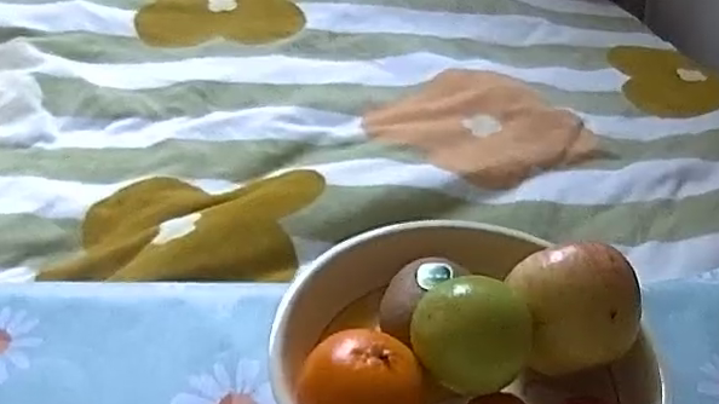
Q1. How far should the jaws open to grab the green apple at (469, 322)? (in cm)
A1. ~5.3 centimeters.

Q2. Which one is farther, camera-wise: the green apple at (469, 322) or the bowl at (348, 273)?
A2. The bowl.

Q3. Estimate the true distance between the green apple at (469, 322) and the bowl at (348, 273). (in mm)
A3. ~104 millimeters.

